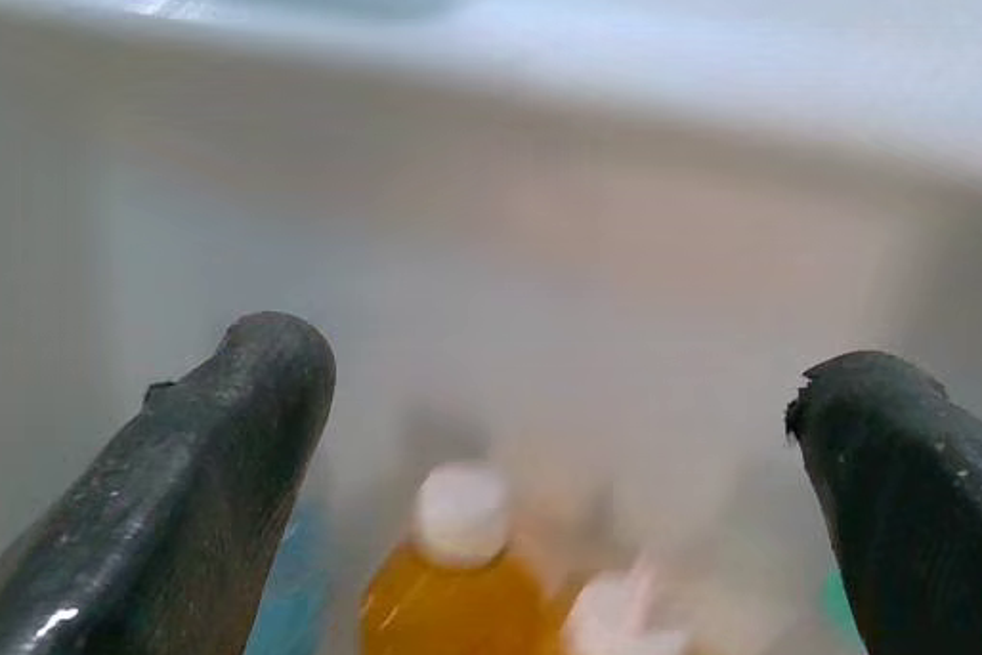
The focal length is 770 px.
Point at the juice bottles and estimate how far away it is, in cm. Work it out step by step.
Location: (444, 631)
Endpoints: (359, 619), (540, 648)
Size in pixels = √((540 − 359)² + (648 − 619)²) = 183 px
Actual size ≈ 5.9 cm
Depth = focal length × actual size ÷ size in pixels = 770 × 5.9 ÷ 183 = 24.8 cm
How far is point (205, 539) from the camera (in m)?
0.066
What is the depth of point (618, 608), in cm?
24.2
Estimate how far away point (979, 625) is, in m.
0.066
